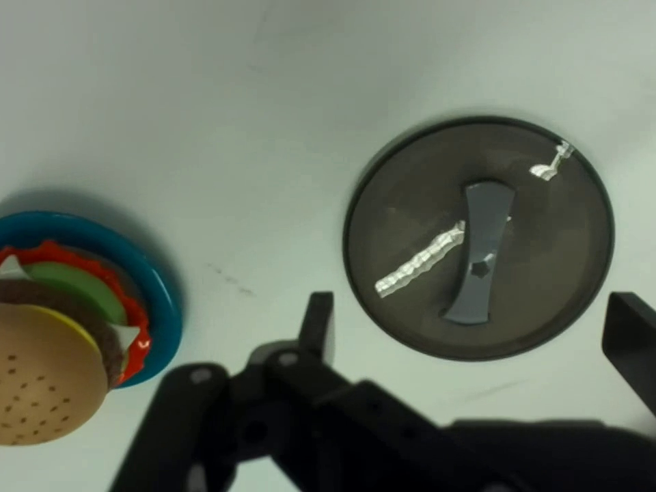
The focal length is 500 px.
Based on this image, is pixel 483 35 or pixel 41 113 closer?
pixel 483 35

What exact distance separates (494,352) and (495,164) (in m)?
0.091

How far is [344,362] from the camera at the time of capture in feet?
0.816

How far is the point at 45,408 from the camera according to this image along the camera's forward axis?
19.3 cm

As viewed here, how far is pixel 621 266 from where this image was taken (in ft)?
0.684

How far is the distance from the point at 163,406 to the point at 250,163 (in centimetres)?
12.8

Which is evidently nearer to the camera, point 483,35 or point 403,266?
point 483,35

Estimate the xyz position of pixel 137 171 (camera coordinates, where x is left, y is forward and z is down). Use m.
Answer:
(0.080, 0.220, -0.032)

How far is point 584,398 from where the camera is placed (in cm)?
24.0

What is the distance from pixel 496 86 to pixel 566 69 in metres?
0.026

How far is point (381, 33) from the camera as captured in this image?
0.603 feet

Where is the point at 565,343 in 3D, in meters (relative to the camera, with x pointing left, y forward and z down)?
(-0.112, 0.228, 0.046)

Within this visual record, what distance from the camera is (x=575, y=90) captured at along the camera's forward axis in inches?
7.17

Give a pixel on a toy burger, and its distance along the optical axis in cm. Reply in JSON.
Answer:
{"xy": [18, 372], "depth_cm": 18.5}

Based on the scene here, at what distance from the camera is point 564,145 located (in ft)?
0.622

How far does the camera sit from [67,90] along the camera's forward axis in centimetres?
21.0

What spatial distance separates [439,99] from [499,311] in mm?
97
